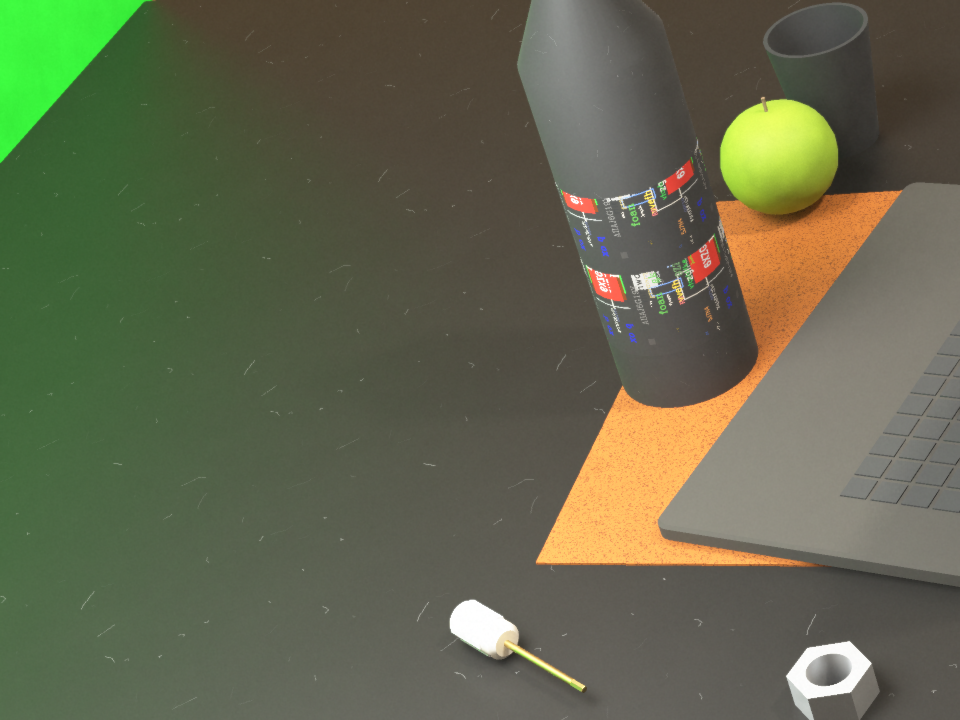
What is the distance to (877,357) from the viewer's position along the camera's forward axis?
60.81 inches

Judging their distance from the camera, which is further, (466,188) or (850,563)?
(466,188)

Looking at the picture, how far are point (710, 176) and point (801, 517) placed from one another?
419 mm

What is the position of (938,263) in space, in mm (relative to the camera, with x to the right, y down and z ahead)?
(285, -60, 1606)

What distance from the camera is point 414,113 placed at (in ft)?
6.605

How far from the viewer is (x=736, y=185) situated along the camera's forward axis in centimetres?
170.5

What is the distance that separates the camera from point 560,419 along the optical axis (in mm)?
1615

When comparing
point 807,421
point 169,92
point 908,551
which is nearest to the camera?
point 908,551

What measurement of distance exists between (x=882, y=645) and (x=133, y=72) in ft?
3.576

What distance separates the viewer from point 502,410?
1.642 meters

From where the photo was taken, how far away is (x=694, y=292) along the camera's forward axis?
1.542 metres

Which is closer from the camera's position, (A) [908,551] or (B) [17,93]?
(A) [908,551]

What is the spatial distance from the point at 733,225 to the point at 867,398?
0.256 m

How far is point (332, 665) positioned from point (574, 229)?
29.6 cm

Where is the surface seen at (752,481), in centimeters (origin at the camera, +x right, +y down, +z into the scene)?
(15.6, 7.0, 148.3)

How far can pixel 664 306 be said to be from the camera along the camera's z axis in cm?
154.3

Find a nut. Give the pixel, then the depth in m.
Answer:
(827, 672), 1.341 m

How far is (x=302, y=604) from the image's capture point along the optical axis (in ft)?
5.047
